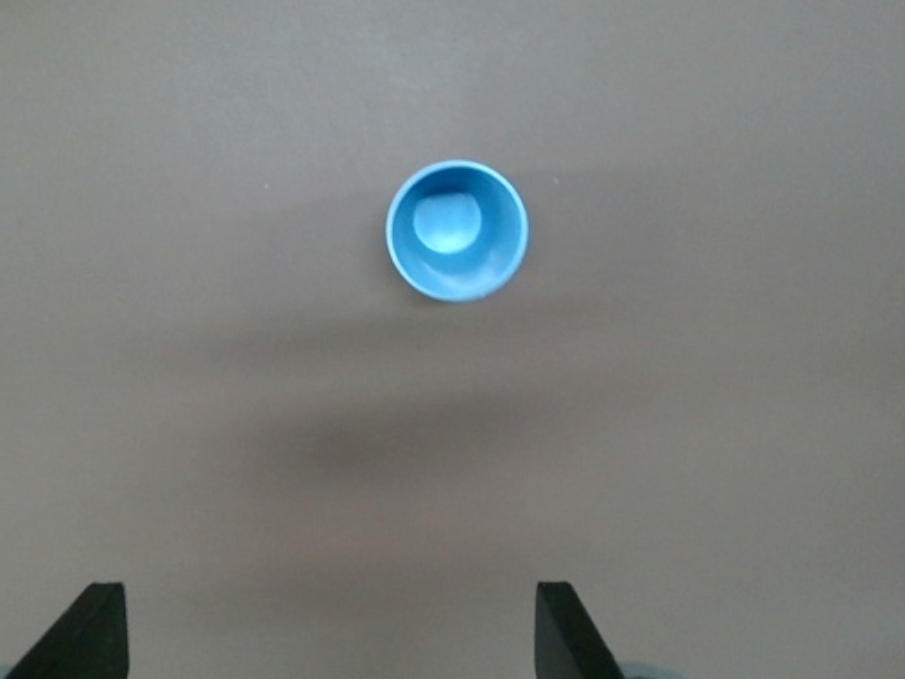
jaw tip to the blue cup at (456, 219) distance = 35.9 cm
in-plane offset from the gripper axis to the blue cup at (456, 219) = 6.5 cm to the right; 11.5 cm up
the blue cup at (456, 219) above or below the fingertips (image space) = above
